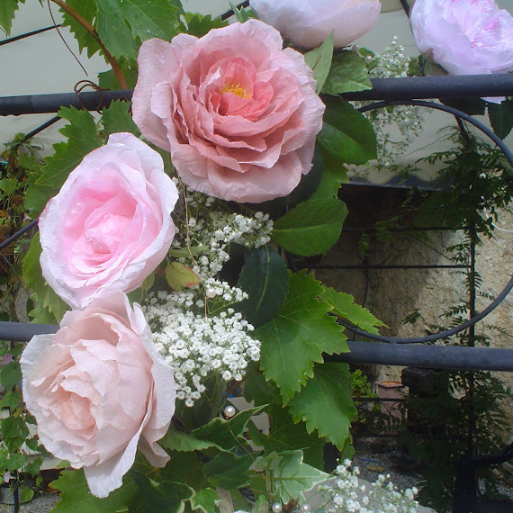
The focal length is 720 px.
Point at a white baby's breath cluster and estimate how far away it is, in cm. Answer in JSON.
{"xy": [206, 301], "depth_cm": 61.3}
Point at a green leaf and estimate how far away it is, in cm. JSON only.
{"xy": [299, 336], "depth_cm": 61.2}
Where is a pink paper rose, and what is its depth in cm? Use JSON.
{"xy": [100, 391], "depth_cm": 53.5}
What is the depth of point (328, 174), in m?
0.648
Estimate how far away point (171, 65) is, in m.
0.597
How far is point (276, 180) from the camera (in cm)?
58.3
